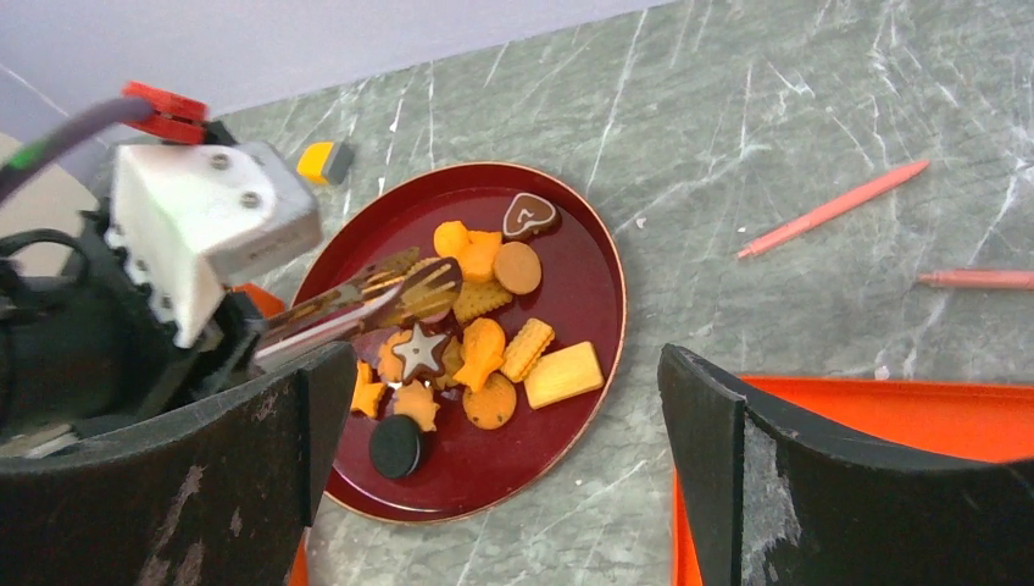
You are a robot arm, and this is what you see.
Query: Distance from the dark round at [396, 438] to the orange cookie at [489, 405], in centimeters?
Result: roughly 7.2 cm
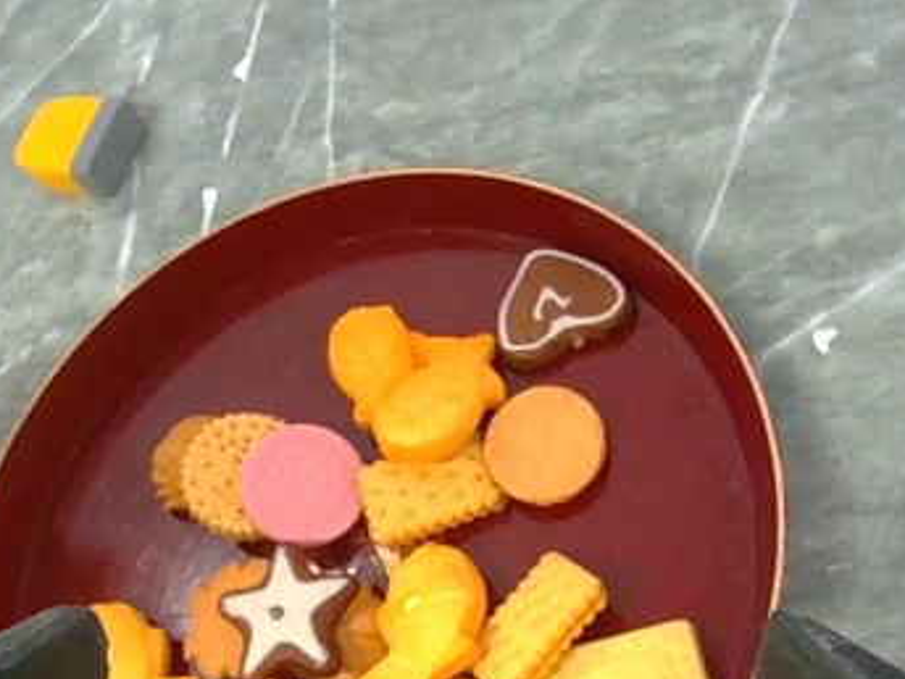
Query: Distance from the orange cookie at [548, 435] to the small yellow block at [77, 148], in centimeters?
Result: roughly 27.5 cm
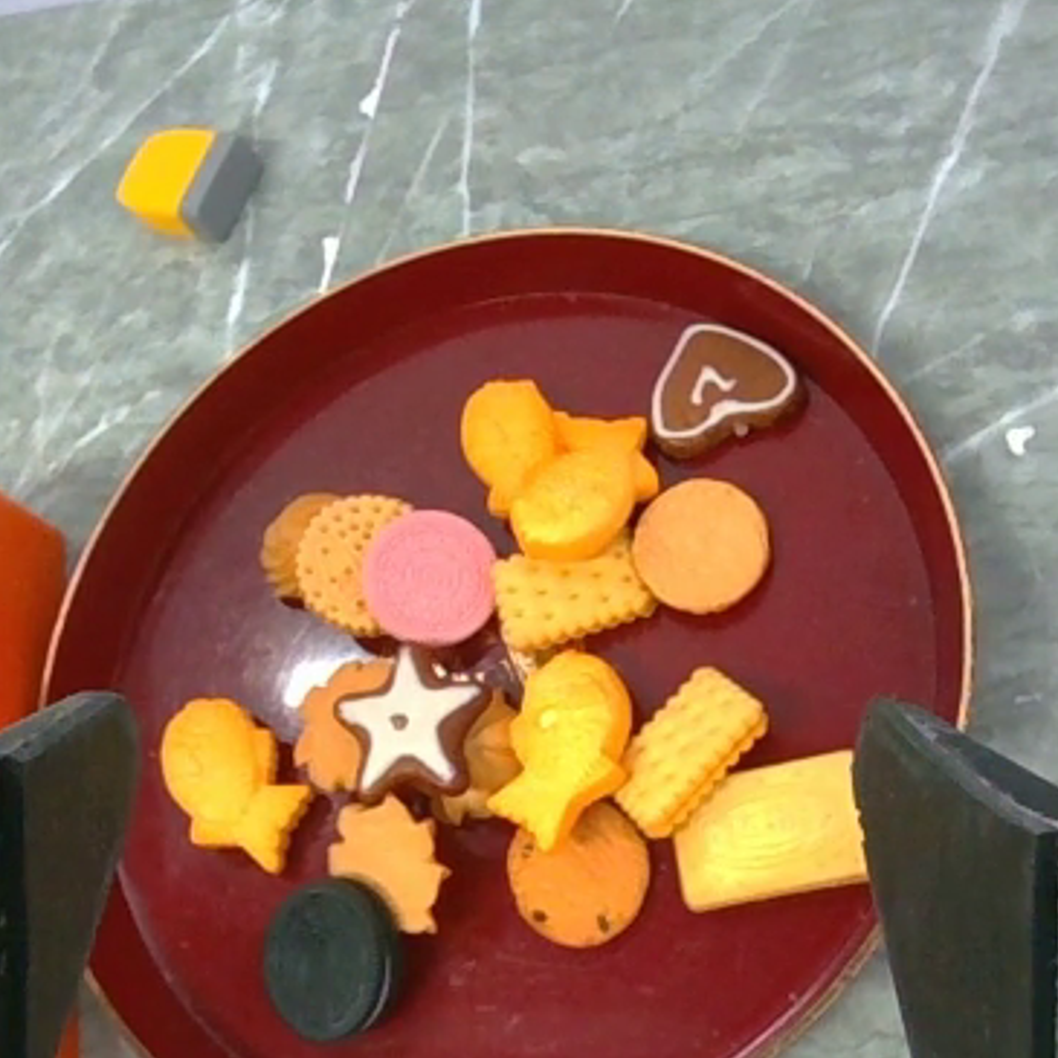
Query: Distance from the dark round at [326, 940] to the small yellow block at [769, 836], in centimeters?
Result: roughly 13.0 cm
